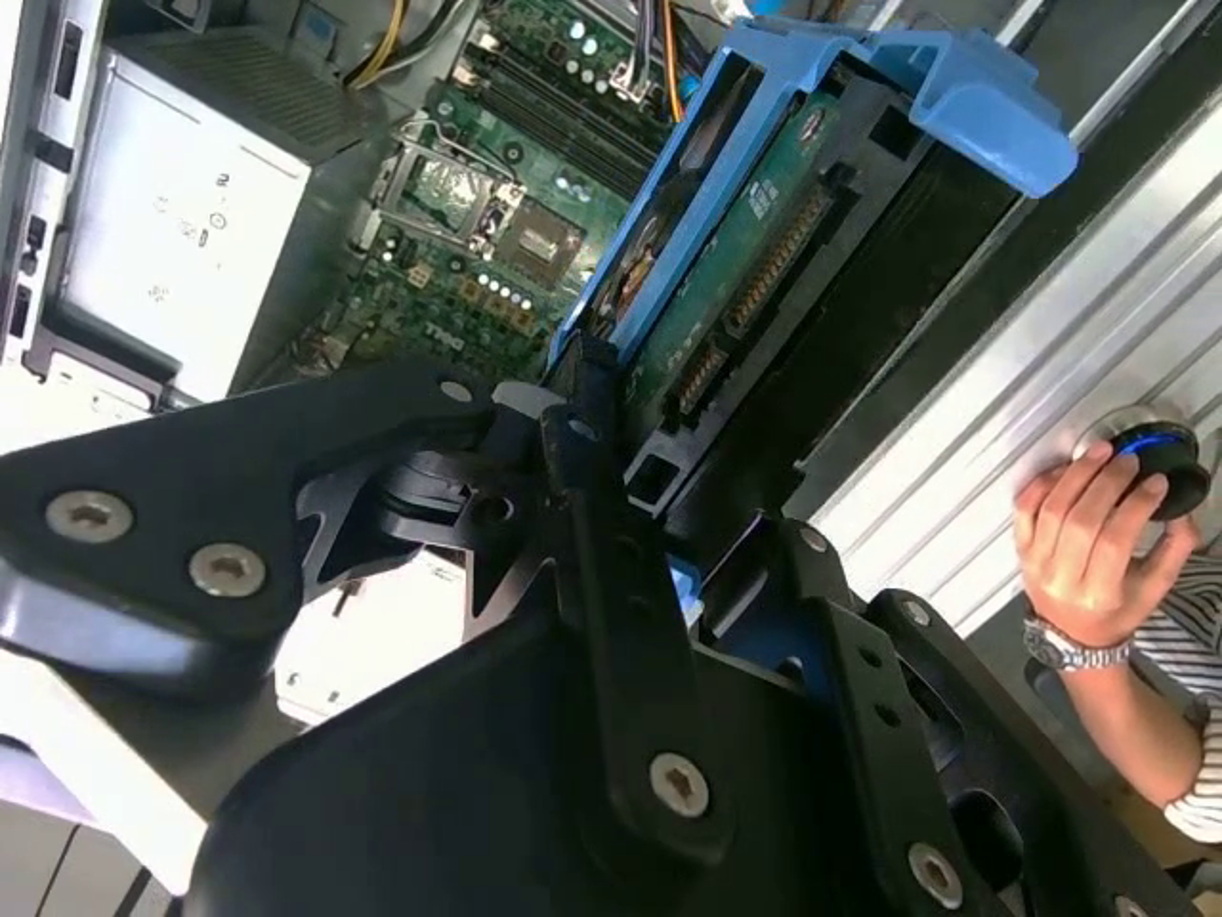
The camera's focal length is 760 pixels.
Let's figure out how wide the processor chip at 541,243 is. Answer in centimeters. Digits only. 4.1
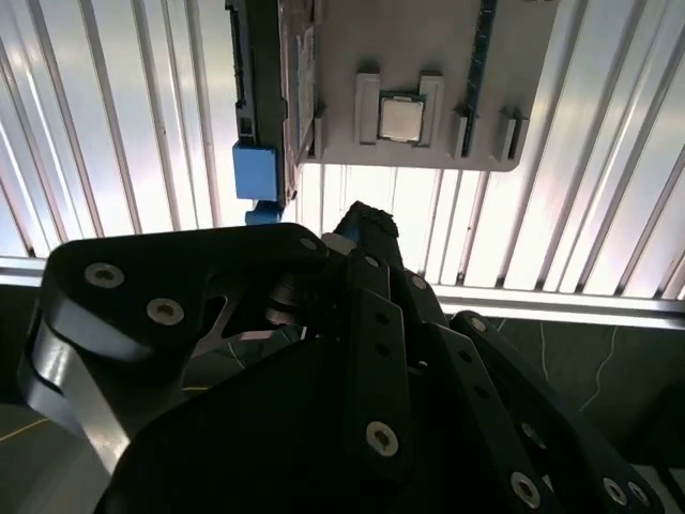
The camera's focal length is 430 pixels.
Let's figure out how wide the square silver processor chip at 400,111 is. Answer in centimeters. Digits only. 3.2
